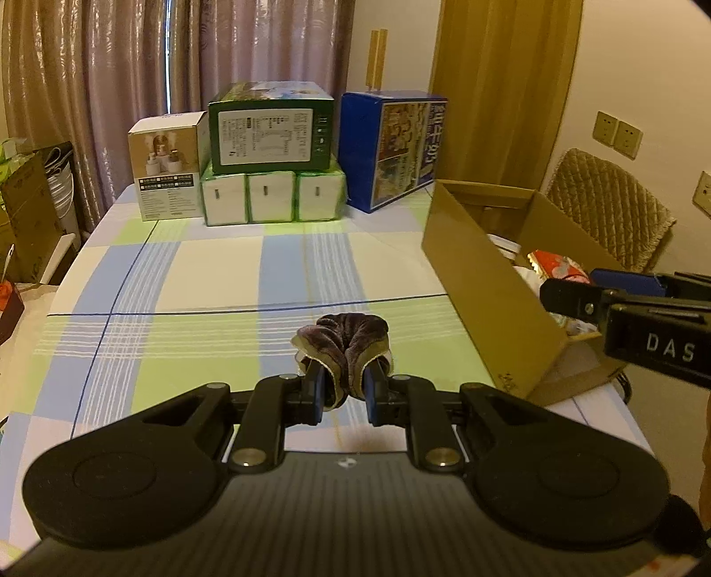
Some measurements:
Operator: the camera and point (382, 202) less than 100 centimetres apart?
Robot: yep
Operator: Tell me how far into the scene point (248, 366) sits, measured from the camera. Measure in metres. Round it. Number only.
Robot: 0.35
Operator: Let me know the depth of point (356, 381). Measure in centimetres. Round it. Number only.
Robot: 13
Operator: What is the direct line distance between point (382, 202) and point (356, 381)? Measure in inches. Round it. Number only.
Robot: 22
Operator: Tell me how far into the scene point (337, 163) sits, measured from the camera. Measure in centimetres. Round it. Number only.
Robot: 62
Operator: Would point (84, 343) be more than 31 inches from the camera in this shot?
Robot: nope
